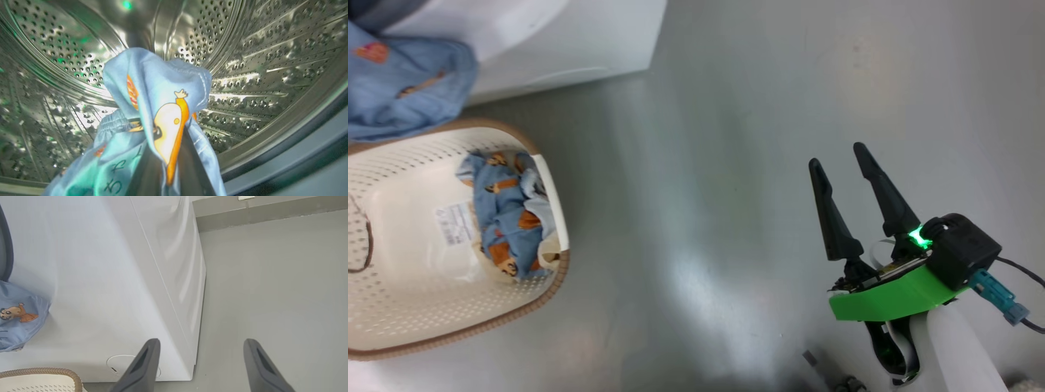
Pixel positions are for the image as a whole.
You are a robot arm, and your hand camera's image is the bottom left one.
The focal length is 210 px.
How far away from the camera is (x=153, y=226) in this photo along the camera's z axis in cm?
30.8

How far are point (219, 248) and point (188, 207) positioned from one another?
306 mm

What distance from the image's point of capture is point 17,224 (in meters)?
0.25

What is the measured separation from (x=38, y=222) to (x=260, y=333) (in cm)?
45.0

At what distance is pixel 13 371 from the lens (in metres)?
0.44

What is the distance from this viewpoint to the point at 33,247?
269 mm

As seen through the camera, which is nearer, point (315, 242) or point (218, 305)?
point (218, 305)

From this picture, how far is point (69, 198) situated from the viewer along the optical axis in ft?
0.67

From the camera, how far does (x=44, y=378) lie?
42.5 cm

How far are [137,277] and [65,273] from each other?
8.8 cm

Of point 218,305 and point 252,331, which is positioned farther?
point 218,305

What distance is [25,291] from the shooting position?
32.1cm

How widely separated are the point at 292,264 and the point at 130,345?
21.21 inches

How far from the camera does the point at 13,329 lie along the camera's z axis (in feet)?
1.04

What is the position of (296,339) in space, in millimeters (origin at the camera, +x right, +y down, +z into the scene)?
(270, 99, 436)

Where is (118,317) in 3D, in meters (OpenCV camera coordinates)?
(-0.080, 0.035, 0.310)
